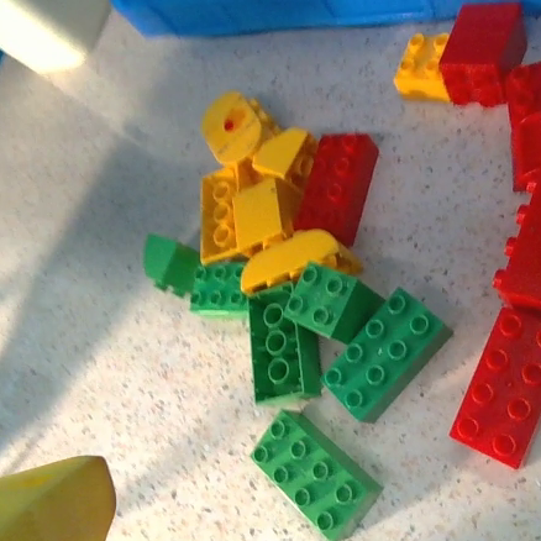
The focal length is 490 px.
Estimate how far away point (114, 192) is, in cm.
41.0
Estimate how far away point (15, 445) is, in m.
0.379
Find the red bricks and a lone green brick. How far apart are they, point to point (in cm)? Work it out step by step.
Red bricks: at (531, 247), depth: about 20.7 cm
Lone green brick: at (315, 476), depth: about 23.3 cm
Difference across the image: about 14.3 cm
Depth difference = 23.3 - 20.7 = 2.6 cm
Distance = sqrt(difference across the image^2 + depth difference^2) = sqrt(14.3^2 + 2.6^2) = 14.5 cm
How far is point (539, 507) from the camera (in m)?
0.206
